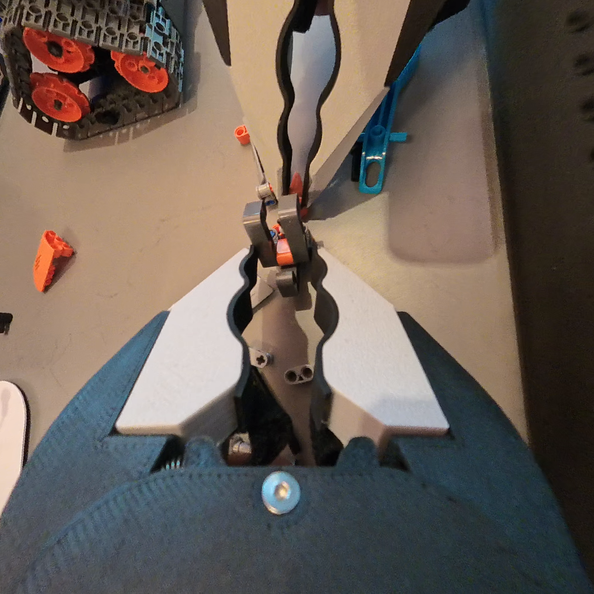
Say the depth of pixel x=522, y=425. 12.9 cm
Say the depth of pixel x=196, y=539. 4.5 cm
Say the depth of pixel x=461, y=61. 16.1 cm
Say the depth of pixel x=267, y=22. 10.2 cm
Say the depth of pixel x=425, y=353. 8.2 cm
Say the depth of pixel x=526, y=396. 12.8 cm
